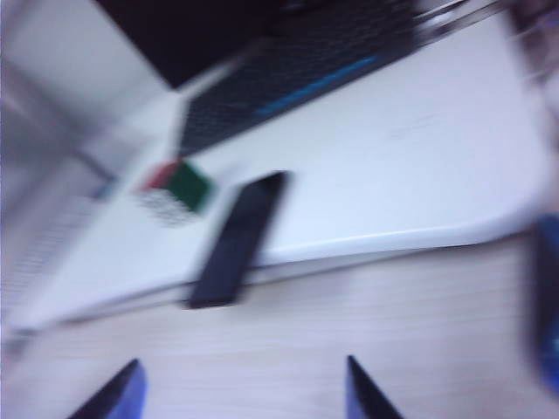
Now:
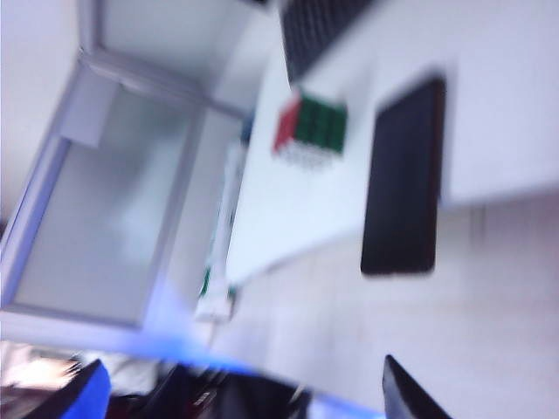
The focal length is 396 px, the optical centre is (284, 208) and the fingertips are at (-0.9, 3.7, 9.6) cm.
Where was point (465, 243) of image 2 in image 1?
[277, 302]
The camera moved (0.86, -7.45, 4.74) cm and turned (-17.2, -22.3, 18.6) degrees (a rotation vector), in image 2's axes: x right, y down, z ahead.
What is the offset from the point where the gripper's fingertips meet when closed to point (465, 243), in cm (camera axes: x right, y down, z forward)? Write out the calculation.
Match in image 1: (277, 302)
Lens distortion: small
Without the rotation = (277, 302) rotated by (17.2, 22.3, -18.6) degrees = (448, 155)
Disparity in y = 155 - 243 = -88 px
Pixels from centre = 155 - 208 = -53 px
Depth = (focal length * move down - pixels from centre * move ahead) / disparity = (396 * (-7.45) - (-53) * 4.74) / (-88) = (-2950.2 - (-251.22)) / (-88) = -2698.98 / (-88) = 30.7 cm
Right of the camera: about 13.9 cm
Down from the camera: about 2.8 cm
From the fingertips = (right, down, depth) - fingertips = (13.9, 2.8, 30.7) - (-0.9, 3.7, 9.6) = (14.8, -0.9, 21.1) cm
Would closing now pinch that exact spot? no
